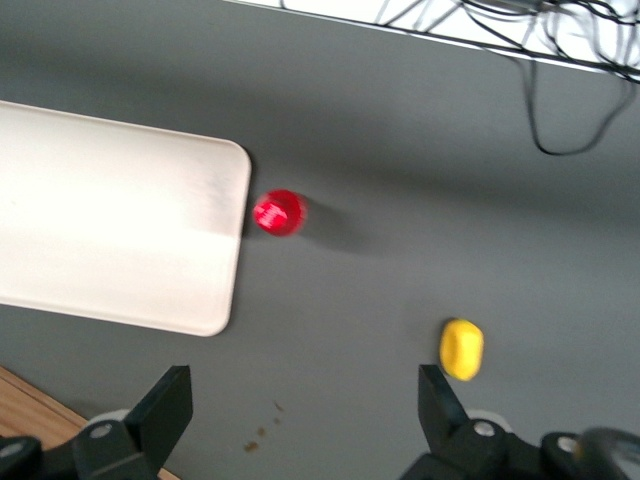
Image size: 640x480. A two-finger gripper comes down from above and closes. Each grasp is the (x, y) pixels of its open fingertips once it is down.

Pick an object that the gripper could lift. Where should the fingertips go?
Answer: [[436, 336], [483, 351]]

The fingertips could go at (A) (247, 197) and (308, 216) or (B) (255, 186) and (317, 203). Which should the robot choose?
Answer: A

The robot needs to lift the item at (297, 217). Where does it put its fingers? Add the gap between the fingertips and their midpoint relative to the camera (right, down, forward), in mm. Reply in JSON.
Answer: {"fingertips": [[254, 197], [302, 227]], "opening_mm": 54, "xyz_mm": [-45, -27, 373]}

